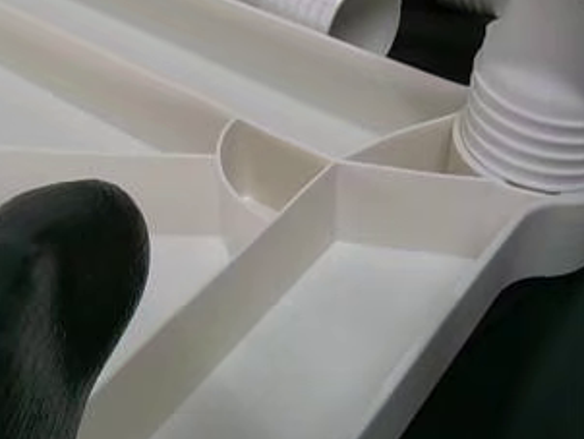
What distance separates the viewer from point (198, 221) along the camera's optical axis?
214 mm

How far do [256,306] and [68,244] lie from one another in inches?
4.38

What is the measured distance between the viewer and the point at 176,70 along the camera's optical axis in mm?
261

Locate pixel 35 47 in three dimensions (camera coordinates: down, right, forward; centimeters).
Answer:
(-5.7, -8.4, 25.9)

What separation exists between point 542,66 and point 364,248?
0.213 ft

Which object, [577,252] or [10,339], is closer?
[10,339]

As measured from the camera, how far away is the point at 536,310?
211mm

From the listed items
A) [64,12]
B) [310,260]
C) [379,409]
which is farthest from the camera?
[64,12]

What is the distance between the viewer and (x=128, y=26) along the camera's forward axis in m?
0.277

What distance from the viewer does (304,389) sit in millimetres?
179

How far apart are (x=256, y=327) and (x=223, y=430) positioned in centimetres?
2.8

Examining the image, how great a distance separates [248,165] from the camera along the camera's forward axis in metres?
0.220

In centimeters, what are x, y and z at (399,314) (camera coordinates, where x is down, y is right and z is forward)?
(2.2, 2.6, 19.3)

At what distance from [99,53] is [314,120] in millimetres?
70

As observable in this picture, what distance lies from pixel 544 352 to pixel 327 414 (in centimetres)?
6.3

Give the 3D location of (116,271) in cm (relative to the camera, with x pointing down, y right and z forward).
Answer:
(0.6, -2.0, 9.4)

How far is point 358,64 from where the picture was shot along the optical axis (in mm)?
229

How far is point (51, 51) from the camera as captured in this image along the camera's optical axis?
255 mm

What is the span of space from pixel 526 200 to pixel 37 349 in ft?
0.486

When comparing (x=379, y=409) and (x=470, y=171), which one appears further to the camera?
(x=470, y=171)

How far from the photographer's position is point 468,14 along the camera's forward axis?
29.6 cm

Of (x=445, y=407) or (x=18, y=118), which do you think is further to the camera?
(x=18, y=118)

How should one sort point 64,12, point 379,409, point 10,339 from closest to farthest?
point 10,339, point 379,409, point 64,12
